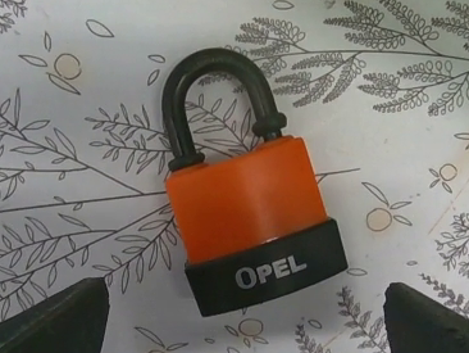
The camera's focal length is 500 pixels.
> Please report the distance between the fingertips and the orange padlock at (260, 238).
Around 2.0 centimetres to the orange padlock at (260, 238).
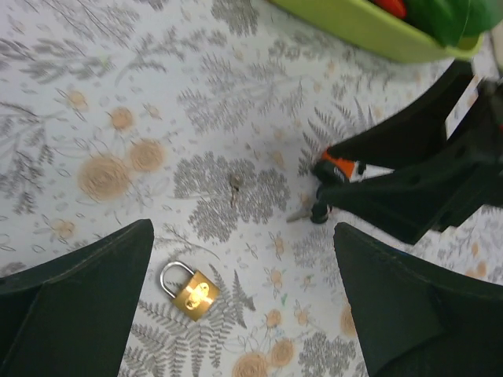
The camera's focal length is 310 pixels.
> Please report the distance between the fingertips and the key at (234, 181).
Around 17.3 centimetres to the key at (234, 181).
